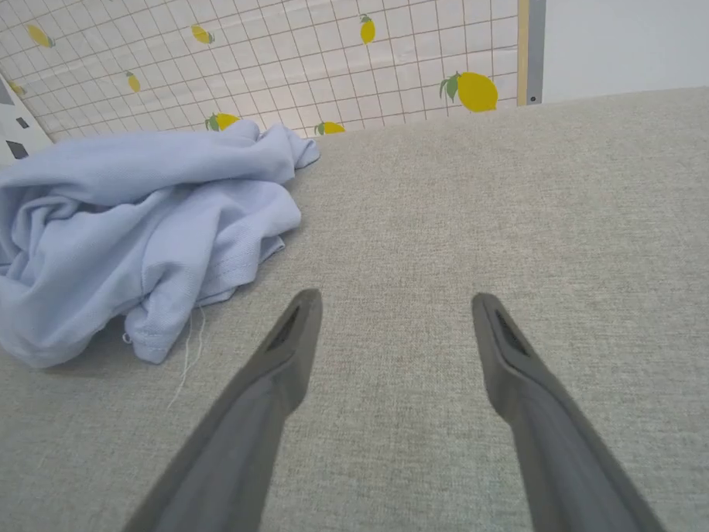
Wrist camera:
I'd like the distance from the camera to the spot at (x=411, y=162).
29.8 cm

The spot at (x=525, y=113) closer than the spot at (x=190, y=214)? (Y/N)
N

From where this photo was taken, how far away is the spot at (x=397, y=128)?
36.2 cm

Is the spot at (x=570, y=344) more remote from the camera than the spot at (x=512, y=521)? (Y/N)
Y

